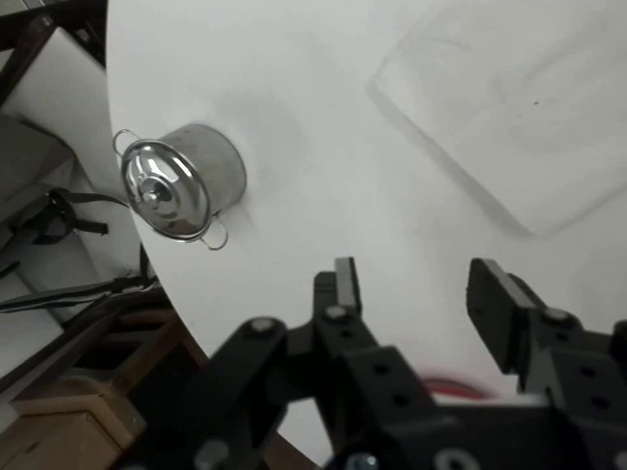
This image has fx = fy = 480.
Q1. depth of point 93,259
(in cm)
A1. Approx. 110.1 cm

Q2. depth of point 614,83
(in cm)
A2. Approx. 29.0 cm

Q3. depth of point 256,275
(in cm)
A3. Approx. 52.8 cm

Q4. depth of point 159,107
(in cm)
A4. Approx. 46.5 cm

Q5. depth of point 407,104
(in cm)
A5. Approx. 35.7 cm

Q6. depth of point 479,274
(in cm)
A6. Approx. 16.9 cm

